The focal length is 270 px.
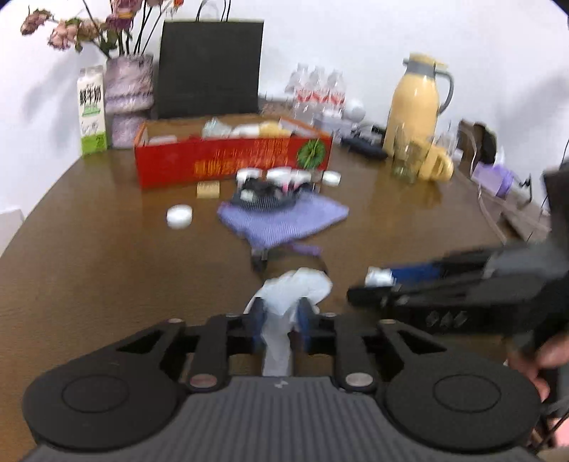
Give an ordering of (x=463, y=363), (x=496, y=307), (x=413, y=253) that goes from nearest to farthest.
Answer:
(x=463, y=363) → (x=496, y=307) → (x=413, y=253)

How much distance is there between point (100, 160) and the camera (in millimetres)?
484

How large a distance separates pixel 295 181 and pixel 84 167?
46.3 cm

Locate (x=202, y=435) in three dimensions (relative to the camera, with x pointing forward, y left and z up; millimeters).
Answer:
(40, 16, -39)

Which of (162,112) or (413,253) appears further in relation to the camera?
(162,112)

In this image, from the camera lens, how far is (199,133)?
542 mm

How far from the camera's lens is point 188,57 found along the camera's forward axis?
497 mm

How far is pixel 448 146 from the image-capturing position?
796 millimetres

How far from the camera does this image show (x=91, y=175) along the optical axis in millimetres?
409

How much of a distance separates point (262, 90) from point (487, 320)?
79.8 centimetres

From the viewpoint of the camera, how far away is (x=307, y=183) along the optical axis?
0.355m

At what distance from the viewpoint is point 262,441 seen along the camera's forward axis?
0.040 meters

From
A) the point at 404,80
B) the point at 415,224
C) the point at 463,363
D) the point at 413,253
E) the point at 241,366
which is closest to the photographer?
the point at 463,363

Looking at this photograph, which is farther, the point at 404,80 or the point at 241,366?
the point at 404,80

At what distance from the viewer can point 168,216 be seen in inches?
11.24

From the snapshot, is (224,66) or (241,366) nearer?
(241,366)

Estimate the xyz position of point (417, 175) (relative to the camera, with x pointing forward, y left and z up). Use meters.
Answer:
(0.532, -0.305, 0.141)

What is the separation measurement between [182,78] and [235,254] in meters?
0.519

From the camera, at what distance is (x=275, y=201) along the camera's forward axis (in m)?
0.320

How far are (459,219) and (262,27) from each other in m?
0.618

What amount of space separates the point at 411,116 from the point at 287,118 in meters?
0.330

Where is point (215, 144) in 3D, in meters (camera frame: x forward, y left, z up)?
(0.365, 0.099, 0.138)

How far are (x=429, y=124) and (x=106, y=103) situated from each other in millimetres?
837
